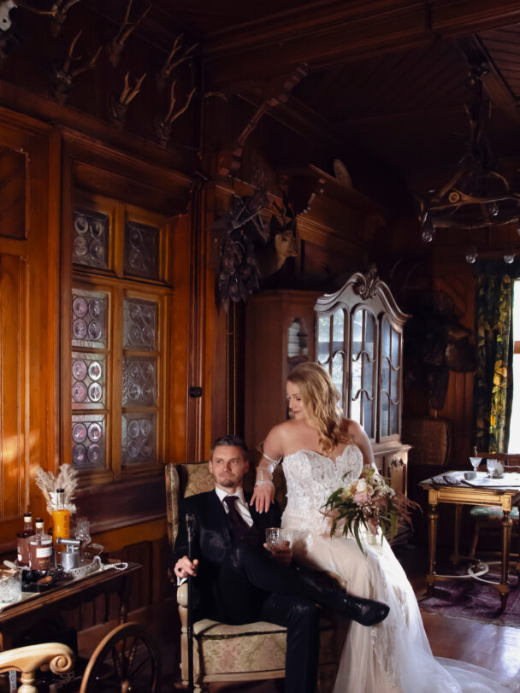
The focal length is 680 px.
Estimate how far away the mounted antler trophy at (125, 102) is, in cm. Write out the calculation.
Edge pixels: (144, 73), (121, 127)
True size: about 30.5 cm
Apparent size = sqrt((144 - 121)^2 + (127 - 73)^2) = 59 px
Distance from the camera = focal length * true size / apparent size = 680 * 30.5 / 59 = 351.5 cm
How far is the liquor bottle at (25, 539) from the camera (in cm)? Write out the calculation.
Edge pixels: (30, 512), (19, 565)
True size: about 22.8 cm
Apparent size = sqrt((30 - 19)^2 + (565 - 512)^2) = 54 px
Distance from the camera = focal length * true size / apparent size = 680 * 22.8 / 54 = 287.1 cm
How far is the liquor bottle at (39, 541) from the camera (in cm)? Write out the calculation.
Edge pixels: (39, 518), (41, 570)
True size: about 21.5 cm
Apparent size = sqrt((41 - 39)^2 + (570 - 518)^2) = 52 px
Distance from the camera = focal length * true size / apparent size = 680 * 21.5 / 52 = 281.2 cm
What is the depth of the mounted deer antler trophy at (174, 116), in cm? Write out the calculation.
Edge pixels: (187, 93), (164, 146)
True size: about 32.6 cm
Apparent size = sqrt((187 - 164)^2 + (146 - 93)^2) = 58 px
Distance from the camera = focal length * true size / apparent size = 680 * 32.6 / 58 = 382.2 cm
